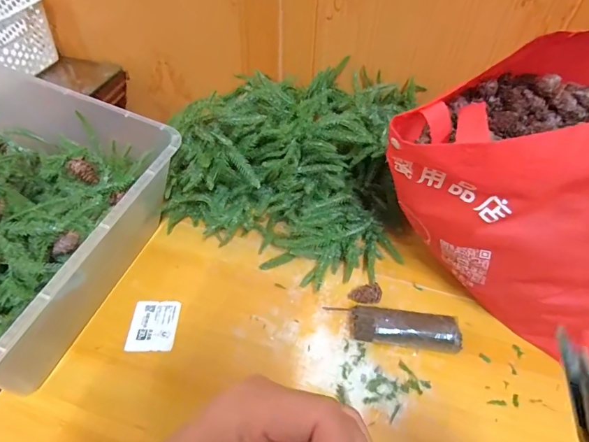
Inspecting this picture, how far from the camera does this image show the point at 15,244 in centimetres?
36.1

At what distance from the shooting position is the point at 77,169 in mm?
472

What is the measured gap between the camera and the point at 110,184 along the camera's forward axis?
1.584 ft

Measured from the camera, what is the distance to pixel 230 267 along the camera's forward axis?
0.495 m

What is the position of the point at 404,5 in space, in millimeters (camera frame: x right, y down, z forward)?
(155, -303, 563)

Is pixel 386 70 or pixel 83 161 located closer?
pixel 83 161

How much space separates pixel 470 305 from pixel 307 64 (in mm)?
447

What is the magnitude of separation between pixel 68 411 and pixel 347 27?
0.604 meters

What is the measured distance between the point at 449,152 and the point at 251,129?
0.284m

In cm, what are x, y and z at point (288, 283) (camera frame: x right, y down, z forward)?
(-0.7, 7.5, 47.9)

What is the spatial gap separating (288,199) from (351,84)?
0.269 metres

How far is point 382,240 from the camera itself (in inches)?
20.40

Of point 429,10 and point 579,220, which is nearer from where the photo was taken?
point 579,220

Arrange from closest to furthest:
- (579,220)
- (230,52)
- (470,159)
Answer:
(470,159)
(579,220)
(230,52)

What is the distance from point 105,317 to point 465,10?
0.592 meters

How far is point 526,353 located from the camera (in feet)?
1.410

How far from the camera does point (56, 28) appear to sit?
77.9cm

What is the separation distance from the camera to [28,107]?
2.375 ft

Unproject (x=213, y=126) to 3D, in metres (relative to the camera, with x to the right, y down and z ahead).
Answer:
(-0.102, -0.119, 0.502)

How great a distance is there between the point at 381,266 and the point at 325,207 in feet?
0.349

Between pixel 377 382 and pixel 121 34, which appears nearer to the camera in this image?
pixel 377 382

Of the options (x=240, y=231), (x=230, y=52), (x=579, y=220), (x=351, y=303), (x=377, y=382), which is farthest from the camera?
(x=230, y=52)

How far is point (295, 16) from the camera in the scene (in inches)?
24.21
